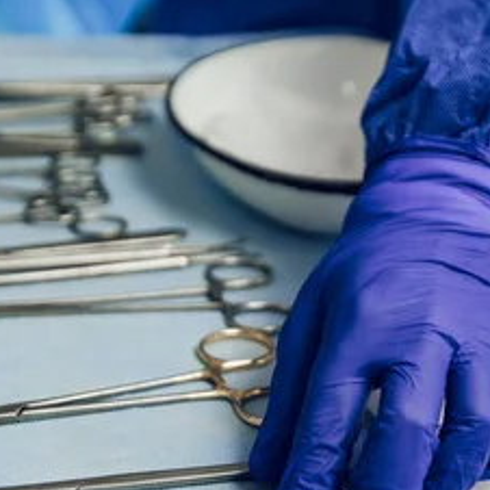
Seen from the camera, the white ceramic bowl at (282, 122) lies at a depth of 0.77 m.
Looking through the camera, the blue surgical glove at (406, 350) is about 0.51 m away.
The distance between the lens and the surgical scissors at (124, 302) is 0.62 m.
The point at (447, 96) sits 0.60 m from the camera.
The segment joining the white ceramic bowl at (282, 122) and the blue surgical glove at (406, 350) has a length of 0.30 m.
